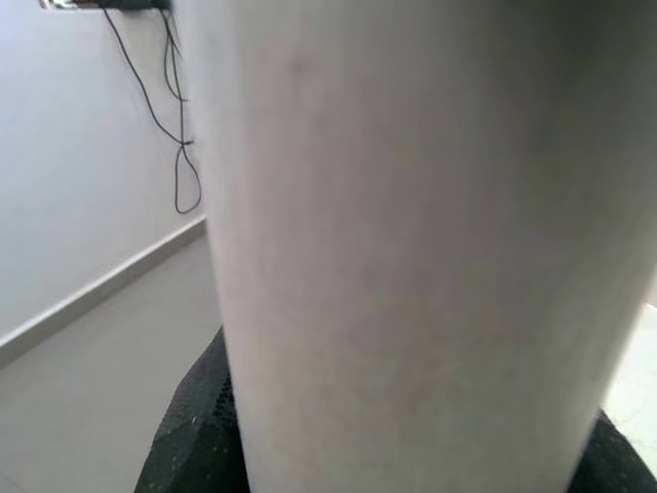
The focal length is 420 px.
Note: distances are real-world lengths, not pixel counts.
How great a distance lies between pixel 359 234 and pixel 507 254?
0.014 meters

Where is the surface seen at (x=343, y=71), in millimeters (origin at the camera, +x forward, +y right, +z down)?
(34, 1, -14)

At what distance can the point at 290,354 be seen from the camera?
1.80 inches

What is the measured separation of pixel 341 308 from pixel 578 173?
0.025 meters

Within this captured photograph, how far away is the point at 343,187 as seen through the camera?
0.122 ft

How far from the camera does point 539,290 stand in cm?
4.0

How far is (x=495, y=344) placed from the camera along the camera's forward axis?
0.044 m

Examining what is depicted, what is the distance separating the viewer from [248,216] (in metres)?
0.042

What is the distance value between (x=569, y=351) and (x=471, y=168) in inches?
1.09

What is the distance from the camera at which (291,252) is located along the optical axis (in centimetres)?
4.1

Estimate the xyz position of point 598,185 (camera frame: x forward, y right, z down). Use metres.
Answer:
(0.037, 0.024, -0.005)

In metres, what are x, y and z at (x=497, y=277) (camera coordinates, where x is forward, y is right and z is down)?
(0.039, 0.016, 0.003)

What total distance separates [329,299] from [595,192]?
26 millimetres

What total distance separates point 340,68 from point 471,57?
0.034ft

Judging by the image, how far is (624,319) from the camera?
0.048 meters

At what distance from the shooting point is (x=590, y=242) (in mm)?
39

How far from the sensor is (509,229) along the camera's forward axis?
0.037 m

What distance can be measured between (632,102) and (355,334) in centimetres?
3.2
